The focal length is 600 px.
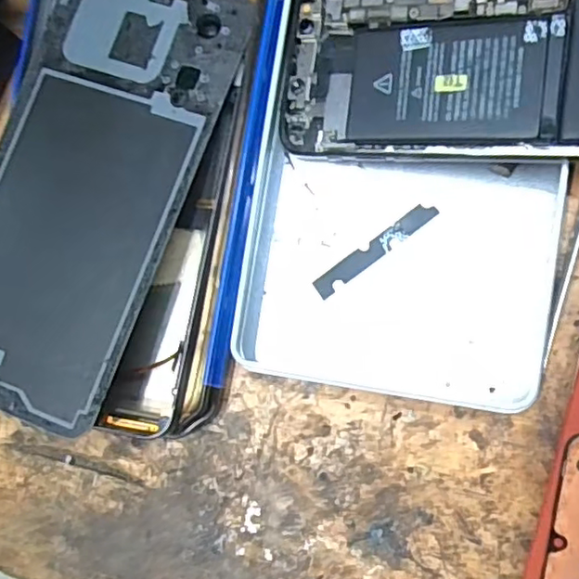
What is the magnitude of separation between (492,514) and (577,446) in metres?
0.04

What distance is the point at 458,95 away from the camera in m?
0.19

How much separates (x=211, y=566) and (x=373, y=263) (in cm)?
11.8

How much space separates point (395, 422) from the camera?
200mm

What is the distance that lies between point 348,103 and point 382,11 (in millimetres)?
32

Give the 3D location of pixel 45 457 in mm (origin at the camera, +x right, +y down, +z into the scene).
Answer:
(-89, 62, 224)

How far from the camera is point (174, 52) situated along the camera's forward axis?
221mm

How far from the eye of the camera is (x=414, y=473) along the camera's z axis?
196 mm

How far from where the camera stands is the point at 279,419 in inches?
8.21

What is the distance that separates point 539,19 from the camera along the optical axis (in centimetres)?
18.8

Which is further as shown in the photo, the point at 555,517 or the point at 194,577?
the point at 194,577

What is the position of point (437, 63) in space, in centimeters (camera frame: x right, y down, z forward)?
(4.8, -7.3, 19.8)

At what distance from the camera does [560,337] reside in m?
0.19

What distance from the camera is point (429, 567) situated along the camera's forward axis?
19.1 centimetres

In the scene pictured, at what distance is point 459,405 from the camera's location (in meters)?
0.20

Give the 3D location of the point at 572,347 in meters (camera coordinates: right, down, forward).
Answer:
(0.092, 0.019, 0.191)

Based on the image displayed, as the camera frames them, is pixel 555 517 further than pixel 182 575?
No

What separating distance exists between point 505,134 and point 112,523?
0.614 ft

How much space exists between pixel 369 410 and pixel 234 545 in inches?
2.61
